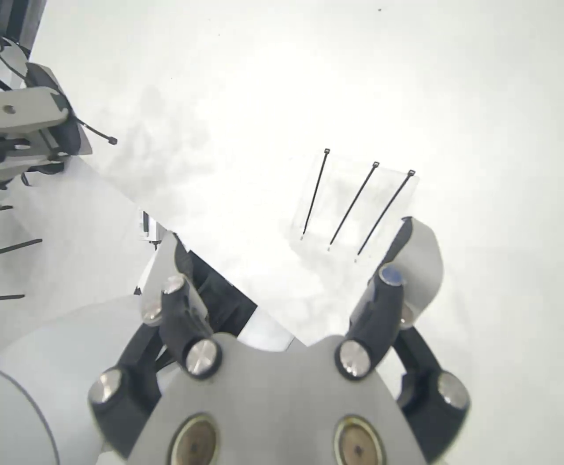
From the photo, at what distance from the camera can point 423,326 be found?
0.673 feet

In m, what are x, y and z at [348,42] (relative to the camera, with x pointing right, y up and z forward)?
(0.070, 0.201, 0.220)

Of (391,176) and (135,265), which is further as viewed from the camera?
(135,265)

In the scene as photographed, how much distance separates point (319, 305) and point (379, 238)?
103mm

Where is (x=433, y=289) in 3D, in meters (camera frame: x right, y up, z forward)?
(0.053, -0.024, 0.071)

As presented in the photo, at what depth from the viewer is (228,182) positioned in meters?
0.263

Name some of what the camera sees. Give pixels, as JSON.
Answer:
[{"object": "clear sheet", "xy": [397, 184]}]

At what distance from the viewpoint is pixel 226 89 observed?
264 mm

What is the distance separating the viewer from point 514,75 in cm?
18.0

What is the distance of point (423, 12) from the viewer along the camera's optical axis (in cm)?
19.9

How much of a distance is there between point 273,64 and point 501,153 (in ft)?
0.849

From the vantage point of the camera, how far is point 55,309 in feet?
5.216

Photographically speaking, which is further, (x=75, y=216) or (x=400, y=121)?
(x=75, y=216)

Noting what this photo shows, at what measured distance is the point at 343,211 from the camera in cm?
22.4

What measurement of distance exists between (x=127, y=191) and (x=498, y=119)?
47.3 cm

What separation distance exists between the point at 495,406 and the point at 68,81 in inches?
29.76

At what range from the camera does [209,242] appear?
0.894ft

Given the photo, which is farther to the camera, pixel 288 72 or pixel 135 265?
pixel 135 265
